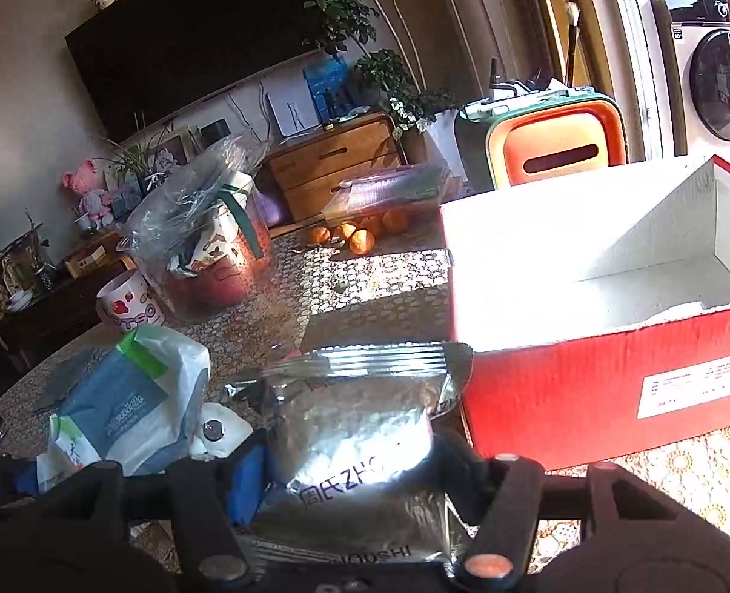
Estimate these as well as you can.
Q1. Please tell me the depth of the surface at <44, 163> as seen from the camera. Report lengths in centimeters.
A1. 193 centimeters.

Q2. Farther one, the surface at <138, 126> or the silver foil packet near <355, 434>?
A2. The surface at <138, 126>.

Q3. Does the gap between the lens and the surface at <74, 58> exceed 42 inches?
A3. Yes.

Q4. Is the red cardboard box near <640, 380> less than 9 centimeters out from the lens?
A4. No.

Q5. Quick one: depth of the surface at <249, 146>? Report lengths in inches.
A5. 24 inches.

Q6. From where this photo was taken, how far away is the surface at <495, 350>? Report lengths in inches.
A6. 8 inches.

